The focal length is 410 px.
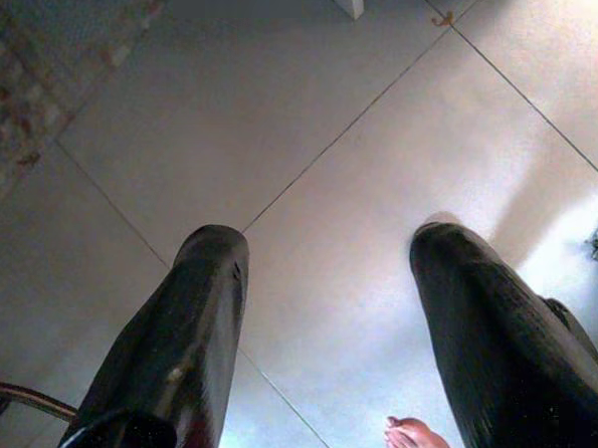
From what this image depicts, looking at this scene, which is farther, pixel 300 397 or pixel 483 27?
pixel 300 397

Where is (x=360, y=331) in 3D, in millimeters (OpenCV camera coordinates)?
(94, 165, 625)

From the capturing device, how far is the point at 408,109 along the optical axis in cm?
58.8

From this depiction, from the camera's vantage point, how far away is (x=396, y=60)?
0.587 m

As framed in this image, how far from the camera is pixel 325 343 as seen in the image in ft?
2.096

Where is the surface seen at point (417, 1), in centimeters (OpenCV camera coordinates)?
(16.8, -31.5, 57.8)

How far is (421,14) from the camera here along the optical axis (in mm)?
578

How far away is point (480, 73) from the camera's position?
568 millimetres

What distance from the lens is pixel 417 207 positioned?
0.593 m

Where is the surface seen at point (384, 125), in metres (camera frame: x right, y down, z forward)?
(0.124, -0.144, 0.595)

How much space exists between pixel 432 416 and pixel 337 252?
289mm

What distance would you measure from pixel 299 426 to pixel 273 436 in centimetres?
4.9

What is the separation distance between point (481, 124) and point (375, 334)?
34.3cm

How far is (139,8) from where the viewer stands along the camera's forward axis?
65.5 cm

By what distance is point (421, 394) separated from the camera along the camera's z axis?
0.616 metres

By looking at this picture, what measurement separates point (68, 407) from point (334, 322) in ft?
1.573

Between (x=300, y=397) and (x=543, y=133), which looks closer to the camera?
(x=543, y=133)

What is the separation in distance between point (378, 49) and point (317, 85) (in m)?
0.101

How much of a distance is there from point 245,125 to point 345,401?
0.459 m

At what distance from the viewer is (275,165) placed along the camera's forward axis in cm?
62.9
